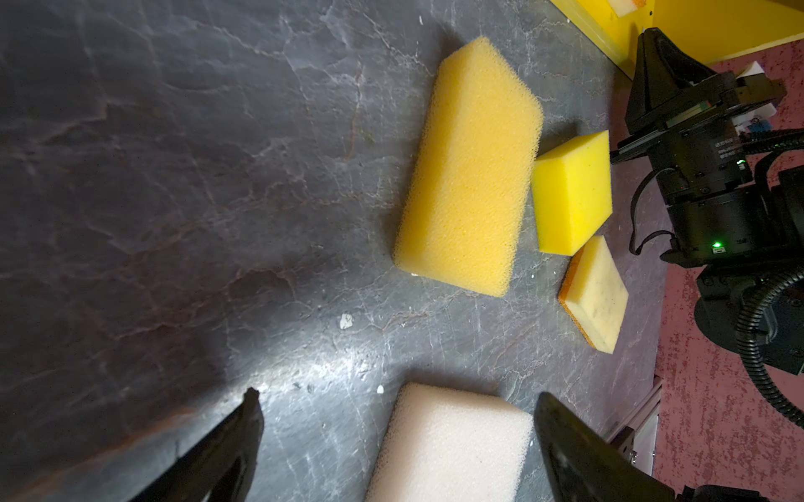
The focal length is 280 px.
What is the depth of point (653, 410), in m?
0.54
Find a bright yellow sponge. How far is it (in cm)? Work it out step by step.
Location: (465, 208)
Endpoints: (447, 282), (503, 57)
Size in pixels = √((503 - 447)² + (282 - 57)²) = 232 px
Real size ≈ 11.3 cm
Distance = focal length · real size / size in pixels = 280 · 11.3 / 232 = 13.6 cm
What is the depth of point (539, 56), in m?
0.21
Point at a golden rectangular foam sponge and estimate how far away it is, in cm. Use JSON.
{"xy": [593, 297], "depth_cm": 26.1}
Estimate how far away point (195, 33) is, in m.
0.09
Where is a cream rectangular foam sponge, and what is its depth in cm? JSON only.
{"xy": [456, 440], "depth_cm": 15.3}
